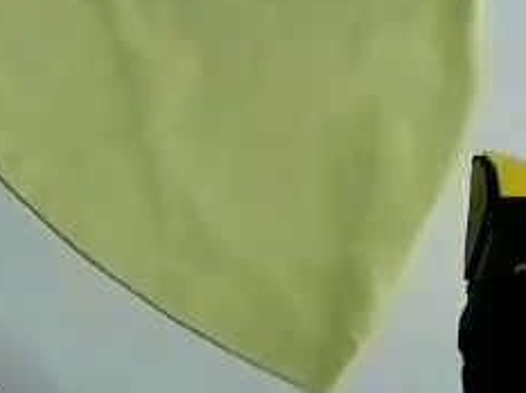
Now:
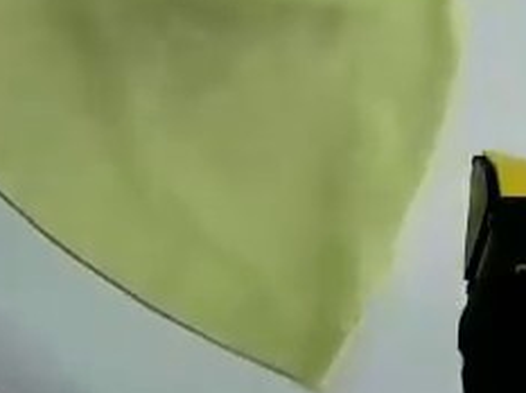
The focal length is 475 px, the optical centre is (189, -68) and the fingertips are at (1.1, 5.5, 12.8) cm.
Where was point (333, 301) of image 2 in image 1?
[345, 312]
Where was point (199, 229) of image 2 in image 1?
[215, 235]
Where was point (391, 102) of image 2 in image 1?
[409, 119]
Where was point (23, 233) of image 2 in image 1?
[37, 233]
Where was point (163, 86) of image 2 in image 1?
[183, 88]
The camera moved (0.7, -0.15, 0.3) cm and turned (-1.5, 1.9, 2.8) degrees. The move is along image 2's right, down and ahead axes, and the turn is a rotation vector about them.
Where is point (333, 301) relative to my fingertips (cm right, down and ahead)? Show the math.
In image 1: (345, 312)
Lens distortion: too large to triangulate
Depth ≈ 13.0 cm
Right of the camera ≈ 5.3 cm
Down from the camera ≈ 13.6 cm
Offset = (right, down, depth) − fingertips = (5.3, 13.6, 13.0) − (1.1, 5.5, 12.8) = (4.2, 8.1, 0.2) cm
Between the fingers? no
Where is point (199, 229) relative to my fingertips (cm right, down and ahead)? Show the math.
In image 1: (215, 235)
Lens distortion: too large to triangulate
Depth ≈ 16.4 cm
Right of the camera ≈ 0.4 cm
Down from the camera ≈ 11.9 cm
Offset = (right, down, depth) − fingertips = (0.4, 11.9, 16.4) − (1.1, 5.5, 12.8) = (-0.7, 6.4, 3.6) cm
Between the fingers? no
